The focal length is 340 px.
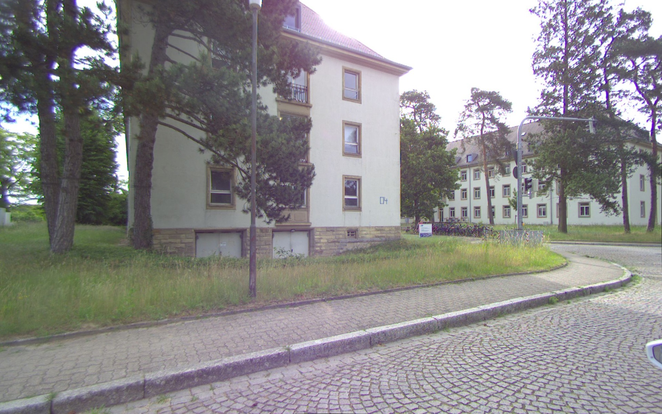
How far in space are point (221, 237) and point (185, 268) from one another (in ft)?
37.3

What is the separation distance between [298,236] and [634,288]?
625 inches

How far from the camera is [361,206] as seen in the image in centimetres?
2285

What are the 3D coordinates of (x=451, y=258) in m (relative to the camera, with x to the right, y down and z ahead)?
(3.18, 1.28, 9.14)

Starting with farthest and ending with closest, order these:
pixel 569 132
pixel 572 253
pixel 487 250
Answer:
1. pixel 569 132
2. pixel 572 253
3. pixel 487 250

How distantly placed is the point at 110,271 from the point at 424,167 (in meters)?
31.3

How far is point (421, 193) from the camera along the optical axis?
4167 cm

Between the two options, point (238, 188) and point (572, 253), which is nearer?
point (238, 188)

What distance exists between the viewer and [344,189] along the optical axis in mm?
25868

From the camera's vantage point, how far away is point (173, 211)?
55.4 feet

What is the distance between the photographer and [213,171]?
2126 cm

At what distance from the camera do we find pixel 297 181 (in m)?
12.4

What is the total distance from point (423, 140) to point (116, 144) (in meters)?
43.7

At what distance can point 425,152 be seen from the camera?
3676cm

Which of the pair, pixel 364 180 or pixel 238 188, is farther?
pixel 364 180

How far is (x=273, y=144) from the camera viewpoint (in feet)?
29.7

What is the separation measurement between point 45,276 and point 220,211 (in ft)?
39.6

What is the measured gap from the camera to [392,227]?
2410 cm

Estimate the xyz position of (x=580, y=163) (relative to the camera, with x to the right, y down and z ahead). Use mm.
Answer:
(20245, -3646, 27793)

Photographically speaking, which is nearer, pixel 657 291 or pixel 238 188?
pixel 657 291

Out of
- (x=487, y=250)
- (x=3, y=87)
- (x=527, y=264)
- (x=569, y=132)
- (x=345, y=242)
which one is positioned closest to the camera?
(x=3, y=87)

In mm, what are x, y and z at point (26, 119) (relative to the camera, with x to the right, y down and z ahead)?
(-6835, -1922, 7564)

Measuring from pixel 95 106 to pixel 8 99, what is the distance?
4.72 ft
